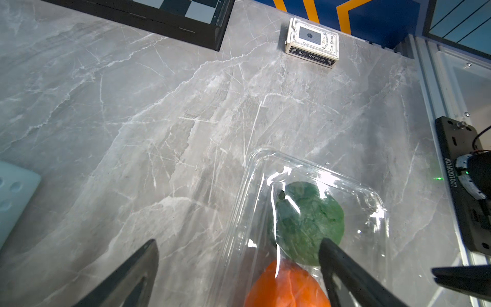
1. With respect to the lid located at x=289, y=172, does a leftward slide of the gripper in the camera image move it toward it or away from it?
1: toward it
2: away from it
2
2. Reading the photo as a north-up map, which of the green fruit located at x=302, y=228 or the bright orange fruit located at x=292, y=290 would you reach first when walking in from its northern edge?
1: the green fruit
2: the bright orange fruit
1
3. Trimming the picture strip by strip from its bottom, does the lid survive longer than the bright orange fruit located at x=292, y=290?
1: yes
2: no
1
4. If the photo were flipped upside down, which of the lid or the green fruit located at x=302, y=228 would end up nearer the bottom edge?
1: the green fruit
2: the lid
2
